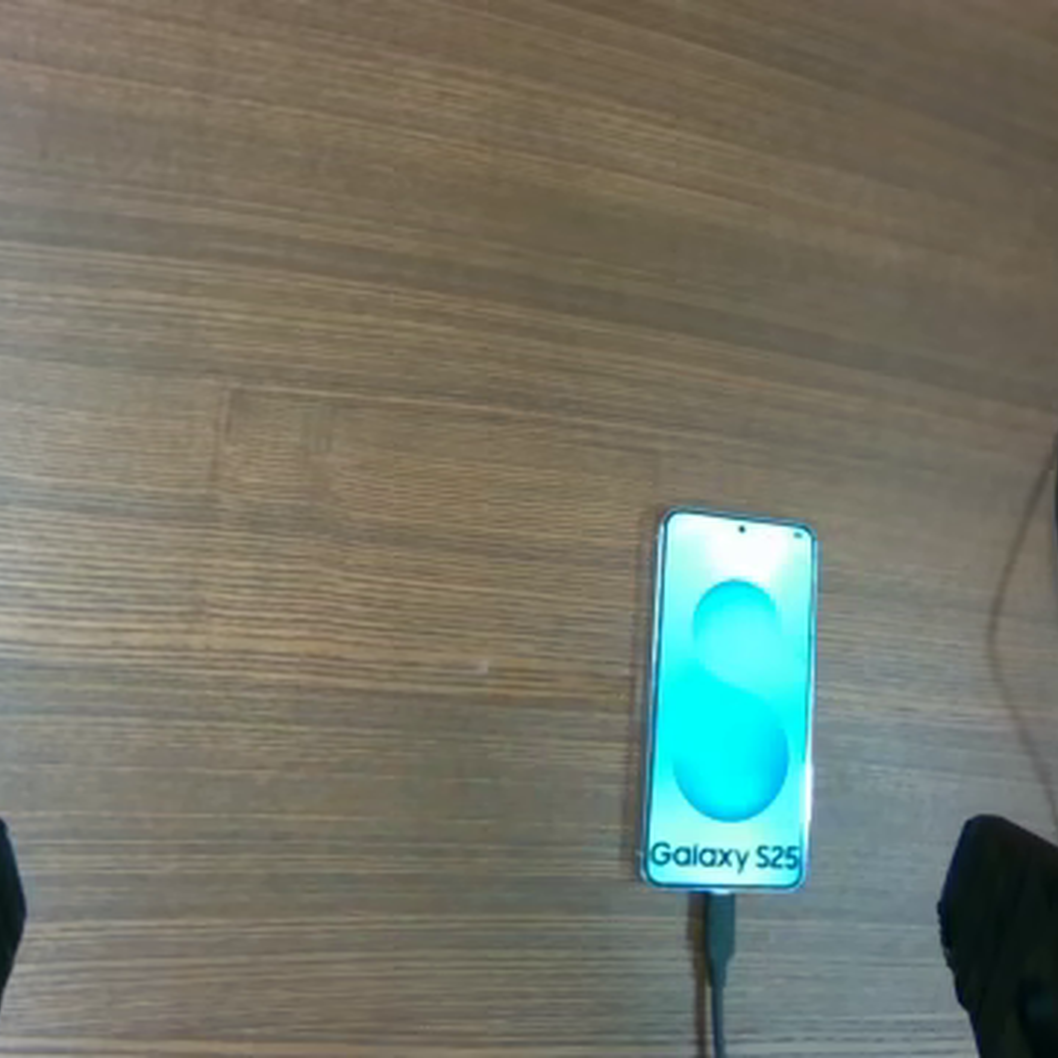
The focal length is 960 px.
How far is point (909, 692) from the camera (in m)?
0.409
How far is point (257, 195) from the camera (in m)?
0.357
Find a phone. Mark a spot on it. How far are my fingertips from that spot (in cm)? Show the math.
Where the fingertips would meet: pixel (480, 869), depth ~ 9.5 cm
Phone: pixel (733, 627), depth ~ 38.0 cm
Ahead = object depth - fingertip depth = 38.0 - 9.5 = 28.5 cm
Right of the fingertips ~ 9.8 cm
Down from the fingertips ~ 0.4 cm
Distance = sqrt(ahead**2 + right**2 + down**2) = sqrt(28.5**2 + 9.8**2 + 0.4**2) = 30.1 cm
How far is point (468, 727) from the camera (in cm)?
35.3
